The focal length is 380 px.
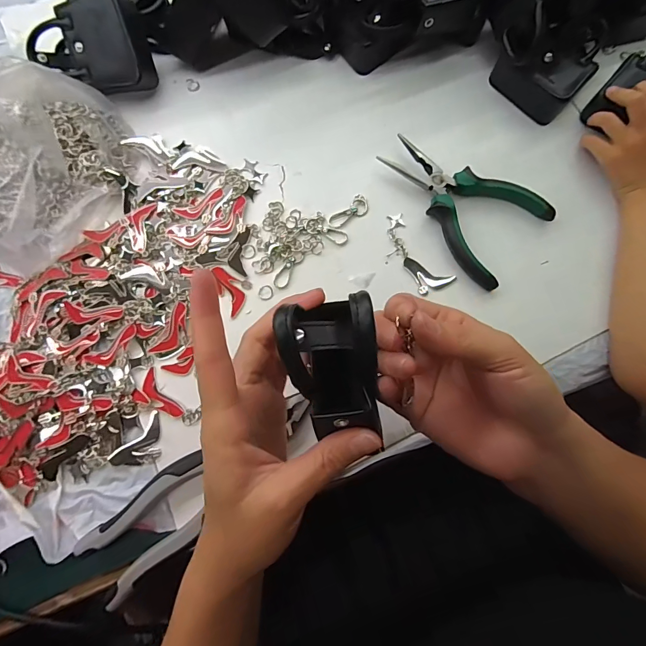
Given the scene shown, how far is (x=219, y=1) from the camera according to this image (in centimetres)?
30.1

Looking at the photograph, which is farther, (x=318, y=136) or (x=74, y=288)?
(x=318, y=136)

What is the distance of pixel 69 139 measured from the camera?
0.331 metres

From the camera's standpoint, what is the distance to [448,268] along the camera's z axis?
0.331 meters

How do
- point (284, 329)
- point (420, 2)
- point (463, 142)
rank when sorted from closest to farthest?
point (284, 329) < point (420, 2) < point (463, 142)

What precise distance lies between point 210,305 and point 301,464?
0.090m

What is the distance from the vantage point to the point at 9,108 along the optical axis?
272 millimetres

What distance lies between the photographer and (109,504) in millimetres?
308

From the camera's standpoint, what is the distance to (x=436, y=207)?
327 mm

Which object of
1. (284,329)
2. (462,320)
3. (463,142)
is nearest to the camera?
(284,329)

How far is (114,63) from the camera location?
0.327 m

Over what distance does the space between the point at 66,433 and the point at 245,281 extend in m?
0.180

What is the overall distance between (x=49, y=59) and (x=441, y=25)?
0.369m

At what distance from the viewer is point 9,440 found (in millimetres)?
309

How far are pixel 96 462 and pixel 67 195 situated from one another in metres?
0.231

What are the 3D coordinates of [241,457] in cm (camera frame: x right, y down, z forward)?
(-3.9, 6.4, 19.2)

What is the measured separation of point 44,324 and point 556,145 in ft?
1.598

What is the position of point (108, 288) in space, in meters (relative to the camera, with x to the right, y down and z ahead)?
(-0.183, -0.031, 0.327)

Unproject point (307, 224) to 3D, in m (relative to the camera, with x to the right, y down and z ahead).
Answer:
(-0.014, -0.091, 0.340)

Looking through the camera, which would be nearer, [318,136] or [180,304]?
[180,304]

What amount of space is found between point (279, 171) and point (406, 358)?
0.817 ft

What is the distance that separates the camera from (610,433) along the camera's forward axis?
48.7cm

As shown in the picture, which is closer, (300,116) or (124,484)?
(124,484)
